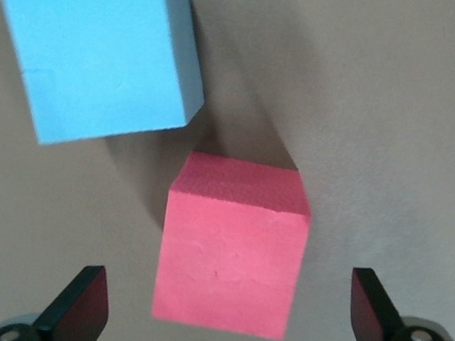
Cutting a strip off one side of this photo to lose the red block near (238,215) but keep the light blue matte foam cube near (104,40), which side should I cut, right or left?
right
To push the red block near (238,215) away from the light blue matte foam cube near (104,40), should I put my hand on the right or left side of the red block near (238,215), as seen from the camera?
left
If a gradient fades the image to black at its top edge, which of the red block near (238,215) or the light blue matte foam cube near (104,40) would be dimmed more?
the light blue matte foam cube
